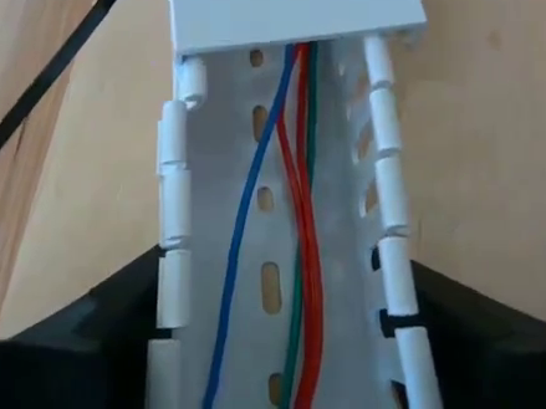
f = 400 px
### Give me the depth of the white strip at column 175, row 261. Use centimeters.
7.6cm

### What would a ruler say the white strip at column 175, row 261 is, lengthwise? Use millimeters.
14mm

